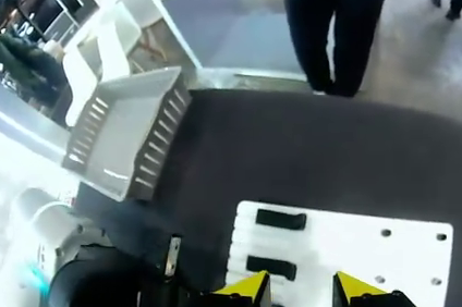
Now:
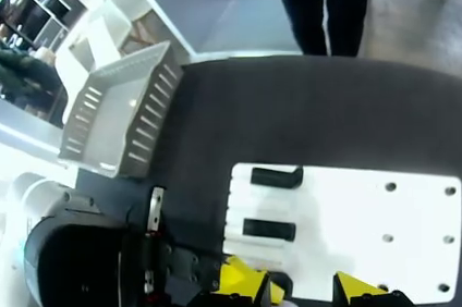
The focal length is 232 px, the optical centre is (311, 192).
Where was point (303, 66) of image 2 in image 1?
[308, 106]
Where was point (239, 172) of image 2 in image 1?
[244, 210]
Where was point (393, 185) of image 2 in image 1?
[388, 231]
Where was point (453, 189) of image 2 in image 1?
[445, 236]
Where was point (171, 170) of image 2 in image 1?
[177, 197]
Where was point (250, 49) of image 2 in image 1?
[255, 68]
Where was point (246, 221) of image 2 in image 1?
[250, 258]
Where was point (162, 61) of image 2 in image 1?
[173, 87]
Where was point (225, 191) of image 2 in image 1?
[229, 225]
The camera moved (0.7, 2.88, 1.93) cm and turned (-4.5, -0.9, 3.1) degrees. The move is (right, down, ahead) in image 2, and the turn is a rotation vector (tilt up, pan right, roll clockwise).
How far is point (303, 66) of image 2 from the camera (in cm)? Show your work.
In image 1: (308, 106)
Lens distortion: too large to triangulate
Estimated depth ≈ 31.0 cm
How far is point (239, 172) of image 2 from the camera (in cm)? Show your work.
In image 1: (244, 210)
Lens distortion: small
With the camera's turn undone = (244, 210) rotated by (4.5, 0.9, -3.1) degrees = (249, 195)
Disparity in y = 195 - 172 = 23 px
Pixels from centre = 195 - 192 = 3 px
Depth = (focal length * move down - pixels from centre * move ahead) / disparity = (232 * 2.88 - 3 * 1.93) / 23 = (668.16 - 5.79) / 23 = 662.37 / 23 = 28.8 cm
